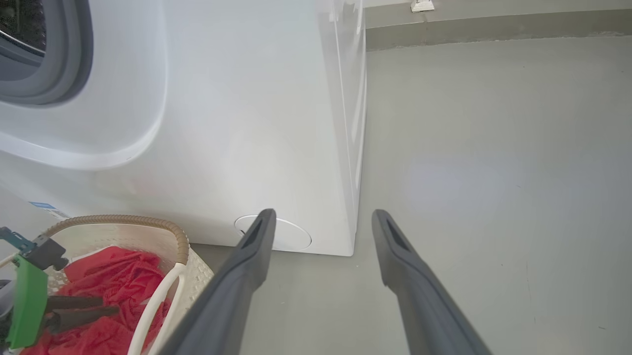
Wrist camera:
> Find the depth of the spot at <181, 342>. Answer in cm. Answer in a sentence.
In camera coordinates, the spot at <181, 342> has a depth of 5.0 cm.
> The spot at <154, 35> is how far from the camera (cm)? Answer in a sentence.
The camera is separated from the spot at <154, 35> by 14.3 cm.
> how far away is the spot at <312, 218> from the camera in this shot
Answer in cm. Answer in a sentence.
From the viewpoint of this photo, the spot at <312, 218> is 26.5 cm away.
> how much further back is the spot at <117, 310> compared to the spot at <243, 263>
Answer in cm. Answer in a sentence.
The spot at <117, 310> sits deeper in the scene than the spot at <243, 263>, by 24.8 cm.
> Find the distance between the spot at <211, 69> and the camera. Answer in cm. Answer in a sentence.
Looking through the camera, the spot at <211, 69> is about 14.2 cm away.
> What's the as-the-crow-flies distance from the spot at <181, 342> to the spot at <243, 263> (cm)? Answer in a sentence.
The spot at <243, 263> lies at a distance from the spot at <181, 342> of about 2.5 cm.
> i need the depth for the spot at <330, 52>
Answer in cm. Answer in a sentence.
The distance from the camera to the spot at <330, 52> comes out to 13.6 cm.
